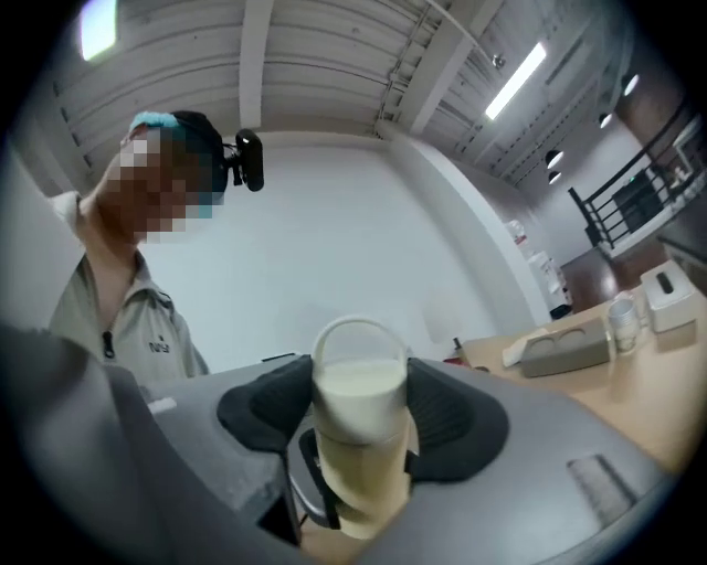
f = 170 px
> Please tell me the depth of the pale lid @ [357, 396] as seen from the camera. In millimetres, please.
69 millimetres.
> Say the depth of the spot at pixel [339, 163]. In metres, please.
1.153 metres.
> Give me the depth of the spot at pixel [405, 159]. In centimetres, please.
134.0 centimetres.
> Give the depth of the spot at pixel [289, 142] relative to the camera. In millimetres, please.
1070 millimetres.
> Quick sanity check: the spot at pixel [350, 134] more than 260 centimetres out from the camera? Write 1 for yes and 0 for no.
0
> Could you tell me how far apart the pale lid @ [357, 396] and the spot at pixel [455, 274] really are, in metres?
1.161 metres.
